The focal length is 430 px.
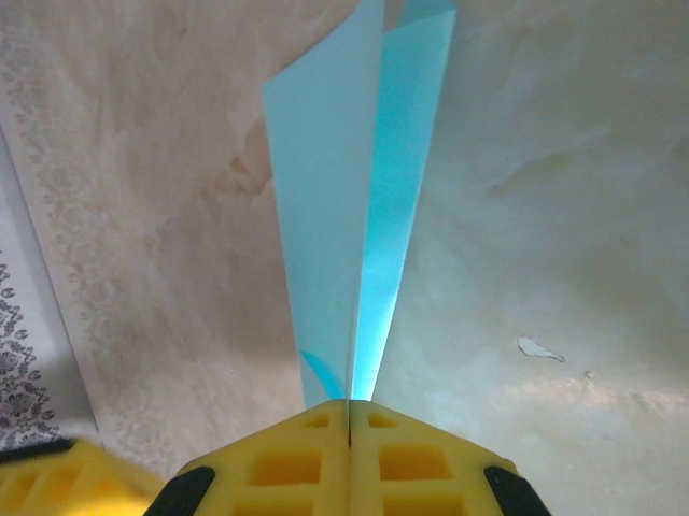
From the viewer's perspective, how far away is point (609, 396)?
4.14 inches

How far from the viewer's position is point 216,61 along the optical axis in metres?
0.185

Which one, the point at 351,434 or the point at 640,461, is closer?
the point at 351,434

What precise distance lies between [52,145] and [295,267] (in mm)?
357

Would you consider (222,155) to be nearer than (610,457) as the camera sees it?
No

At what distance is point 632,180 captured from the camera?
91 mm

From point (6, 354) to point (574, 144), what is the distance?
2.295 feet

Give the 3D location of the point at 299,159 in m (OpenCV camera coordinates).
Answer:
(-0.017, -0.039, 0.161)

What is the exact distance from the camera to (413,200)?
131mm

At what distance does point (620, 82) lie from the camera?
0.290ft

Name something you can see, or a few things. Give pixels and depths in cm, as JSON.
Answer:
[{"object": "sheet", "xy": [328, 215], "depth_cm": 15.7}]

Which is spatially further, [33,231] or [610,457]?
[33,231]

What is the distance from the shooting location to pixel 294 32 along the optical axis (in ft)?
0.489

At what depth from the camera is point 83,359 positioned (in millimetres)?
541

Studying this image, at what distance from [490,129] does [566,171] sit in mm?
22

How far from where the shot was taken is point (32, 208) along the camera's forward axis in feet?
1.759

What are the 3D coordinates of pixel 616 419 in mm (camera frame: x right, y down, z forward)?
(68, 40, 105)

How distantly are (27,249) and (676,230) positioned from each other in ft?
2.331
